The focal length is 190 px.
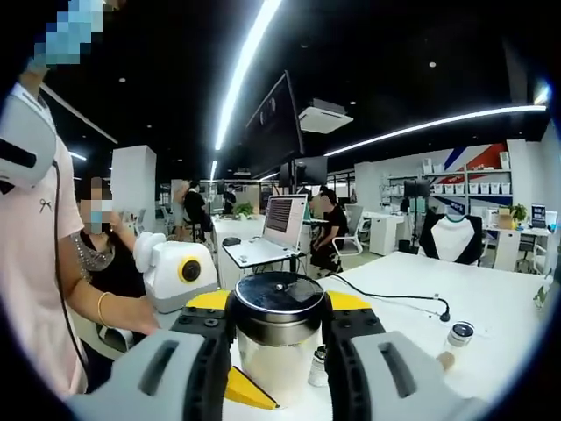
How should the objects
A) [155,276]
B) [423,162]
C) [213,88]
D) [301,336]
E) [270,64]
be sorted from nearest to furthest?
[301,336]
[155,276]
[270,64]
[213,88]
[423,162]

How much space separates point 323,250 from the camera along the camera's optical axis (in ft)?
6.994

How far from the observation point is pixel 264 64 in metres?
1.849

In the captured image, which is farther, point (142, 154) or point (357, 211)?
point (142, 154)

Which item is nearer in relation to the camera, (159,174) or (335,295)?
(335,295)

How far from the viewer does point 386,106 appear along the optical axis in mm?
2630

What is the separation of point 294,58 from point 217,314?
2.562m

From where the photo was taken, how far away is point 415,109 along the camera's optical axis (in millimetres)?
2442

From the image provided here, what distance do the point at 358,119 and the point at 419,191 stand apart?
1.941 metres

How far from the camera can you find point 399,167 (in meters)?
4.736

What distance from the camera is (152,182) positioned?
15.192 ft

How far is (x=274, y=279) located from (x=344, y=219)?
2.155 meters

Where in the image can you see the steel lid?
(278,299)

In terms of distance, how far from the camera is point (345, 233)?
2102 millimetres

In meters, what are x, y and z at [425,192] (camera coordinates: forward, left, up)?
(2.758, -2.894, 0.334)

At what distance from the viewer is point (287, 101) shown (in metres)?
0.592

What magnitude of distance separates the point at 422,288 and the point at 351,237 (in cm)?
157.1

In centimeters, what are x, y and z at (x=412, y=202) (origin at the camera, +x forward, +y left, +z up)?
(310.9, -280.4, 15.4)
